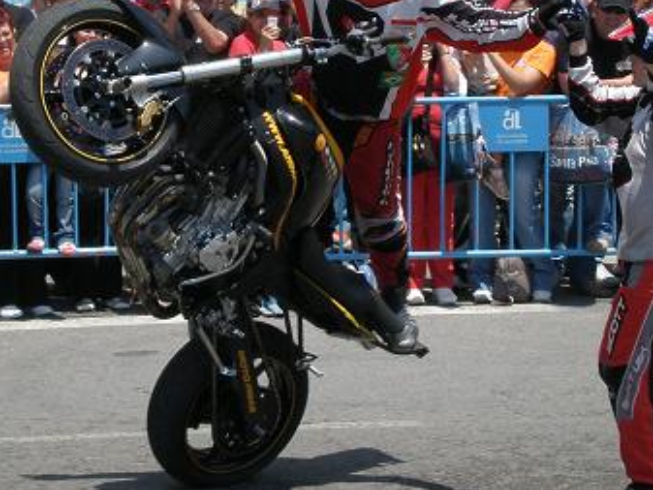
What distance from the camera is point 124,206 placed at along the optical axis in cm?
644

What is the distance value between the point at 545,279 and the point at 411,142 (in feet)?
3.74

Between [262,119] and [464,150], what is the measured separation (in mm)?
4249

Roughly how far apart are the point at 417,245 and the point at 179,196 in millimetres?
4431

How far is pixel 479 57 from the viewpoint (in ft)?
36.0

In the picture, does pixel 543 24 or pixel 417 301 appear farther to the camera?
pixel 417 301

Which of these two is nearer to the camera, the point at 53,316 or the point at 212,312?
the point at 212,312

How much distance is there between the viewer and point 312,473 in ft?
23.1

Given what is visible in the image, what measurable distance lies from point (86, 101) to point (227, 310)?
2.99ft

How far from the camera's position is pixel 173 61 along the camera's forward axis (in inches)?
246

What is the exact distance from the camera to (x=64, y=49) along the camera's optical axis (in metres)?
6.19

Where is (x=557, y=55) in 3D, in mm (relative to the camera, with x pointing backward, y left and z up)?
(-11005, -1380, 1136)

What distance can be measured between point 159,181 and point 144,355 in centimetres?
306

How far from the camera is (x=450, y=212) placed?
1078 cm

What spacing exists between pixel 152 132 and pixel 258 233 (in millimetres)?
517

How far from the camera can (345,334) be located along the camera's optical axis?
22.7 ft

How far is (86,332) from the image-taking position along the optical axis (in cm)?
1001

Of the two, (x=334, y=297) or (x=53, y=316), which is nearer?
(x=334, y=297)

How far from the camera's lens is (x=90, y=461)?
7223 mm

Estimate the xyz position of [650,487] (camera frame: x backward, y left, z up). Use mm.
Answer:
(-6331, -1103, -825)

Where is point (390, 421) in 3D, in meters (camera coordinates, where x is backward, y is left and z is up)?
(-7.88, -0.27, -0.75)
